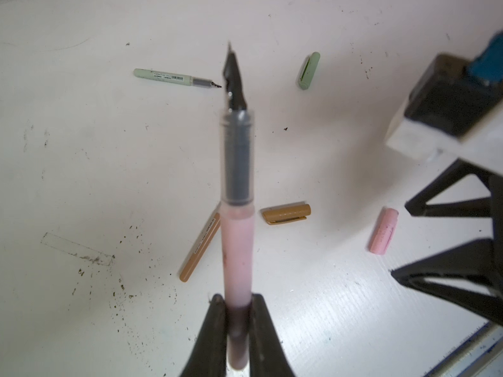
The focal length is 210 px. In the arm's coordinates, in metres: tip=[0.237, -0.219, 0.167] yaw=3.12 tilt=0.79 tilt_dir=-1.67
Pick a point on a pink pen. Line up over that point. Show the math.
Pink pen: pixel (237, 246)
Where the gripper would land: (238, 305)
Offset right in the picture ~ -0.002 m
Offset up in the picture ~ 0.023 m
Picture right, in the arm's axes = (cos(yaw), sin(yaw)) = (cos(3.12), sin(3.12)) = (-1.000, 0.022)
Picture up, in the arm's axes = (-sin(yaw), cos(yaw)) = (-0.022, -1.000)
Move = offset right * picture right + offset up * picture up = -0.002 * (-1.000, 0.022) + 0.023 * (-0.022, -1.000) = (0.001, -0.023) m
Target = tip + move = (0.237, -0.219) + (0.001, -0.023) = (0.238, -0.242) m
Length of the move = sqrt(0.001**2 + (-0.023)**2) = 0.023 m
Lined up to begin with (within 0.02 m)? 0.023 >= 0.02, so no
